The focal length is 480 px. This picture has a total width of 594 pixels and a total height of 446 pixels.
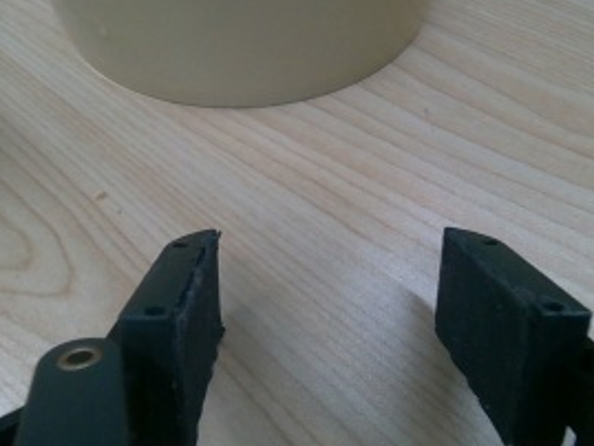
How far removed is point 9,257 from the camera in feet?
0.384

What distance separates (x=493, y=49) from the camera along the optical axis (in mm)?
160

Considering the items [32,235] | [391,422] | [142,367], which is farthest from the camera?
[32,235]

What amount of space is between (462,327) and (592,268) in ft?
0.181

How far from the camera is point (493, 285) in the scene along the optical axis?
0.073 metres

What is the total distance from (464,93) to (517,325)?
0.331 feet

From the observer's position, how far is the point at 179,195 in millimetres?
128

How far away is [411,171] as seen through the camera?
0.436 ft

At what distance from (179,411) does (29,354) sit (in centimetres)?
6.0

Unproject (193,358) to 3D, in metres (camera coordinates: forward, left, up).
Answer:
(0.069, 0.015, -0.020)

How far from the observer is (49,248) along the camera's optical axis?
0.389 ft

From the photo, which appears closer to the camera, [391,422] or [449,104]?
[391,422]

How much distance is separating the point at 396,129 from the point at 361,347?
0.219 feet

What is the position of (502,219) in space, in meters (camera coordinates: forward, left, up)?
(0.125, -0.053, 0.001)

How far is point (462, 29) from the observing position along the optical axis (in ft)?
0.544

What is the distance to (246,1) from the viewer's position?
0.376 feet

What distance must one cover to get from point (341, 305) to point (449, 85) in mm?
83

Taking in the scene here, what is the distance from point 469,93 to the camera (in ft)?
0.490

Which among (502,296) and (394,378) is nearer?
(502,296)

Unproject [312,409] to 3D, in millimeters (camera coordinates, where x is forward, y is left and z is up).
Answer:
(99, -3, -39)

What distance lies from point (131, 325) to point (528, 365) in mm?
54

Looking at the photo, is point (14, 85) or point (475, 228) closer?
point (475, 228)

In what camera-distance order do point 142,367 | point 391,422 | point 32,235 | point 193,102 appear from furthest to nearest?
point 193,102, point 32,235, point 391,422, point 142,367
